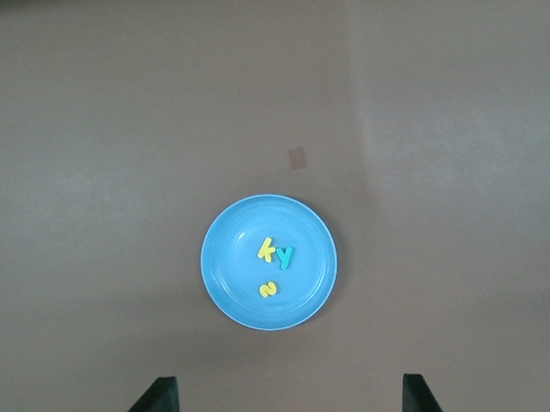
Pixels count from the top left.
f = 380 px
[request] With a tolerance of 5 cm, is the gripper pointed at the blue plate near (x=233, y=269)?
(A) No
(B) Yes
[reply] A
